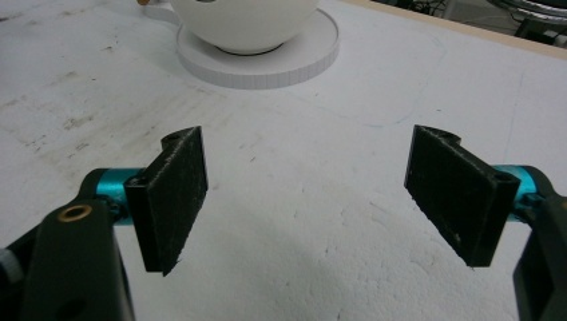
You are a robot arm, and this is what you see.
> how far the spot at pixel column 94, row 165 from the bowl at pixel column 244, row 23
Measure in metres. Roughly is fine.
approximately 0.15 meters
> how far the spot at pixel column 186, row 59 from the spot at pixel column 349, row 142
Measure in metres. Roughly is fine.
approximately 0.17 meters
> how far the spot at pixel column 343, row 281 from the spot at pixel column 79, row 115
Measure in metres. Roughly is fine.
approximately 0.23 meters
> how far the spot at pixel column 298, row 39 from the spot at pixel column 70, row 43
Measure in metres. Roughly is fine.
approximately 0.25 meters
> is the spot at pixel column 94, row 165 more distant from the lens than the spot at pixel column 298, row 39
Yes or no?
no
